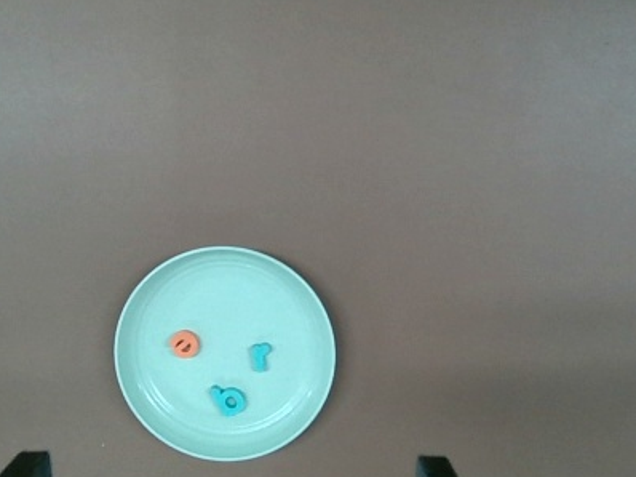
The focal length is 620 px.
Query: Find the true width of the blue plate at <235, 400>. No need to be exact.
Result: 0.20 metres
